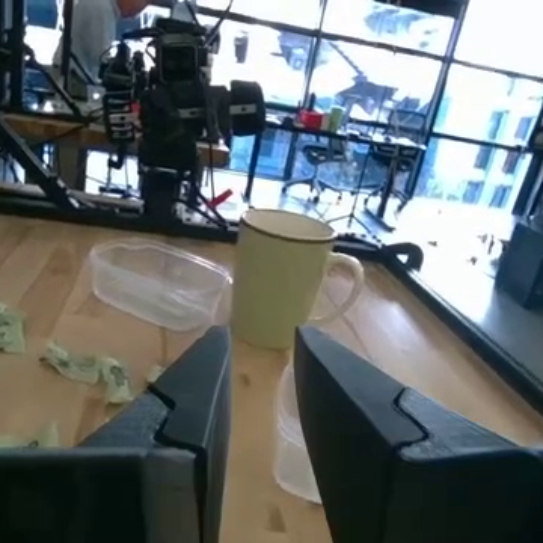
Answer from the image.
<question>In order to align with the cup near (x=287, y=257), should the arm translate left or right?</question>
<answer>right</answer>
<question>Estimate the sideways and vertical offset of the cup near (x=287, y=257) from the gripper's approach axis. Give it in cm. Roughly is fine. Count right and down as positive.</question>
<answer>4, 9</answer>
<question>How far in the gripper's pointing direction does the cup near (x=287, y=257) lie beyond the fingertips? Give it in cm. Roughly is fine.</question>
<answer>32</answer>
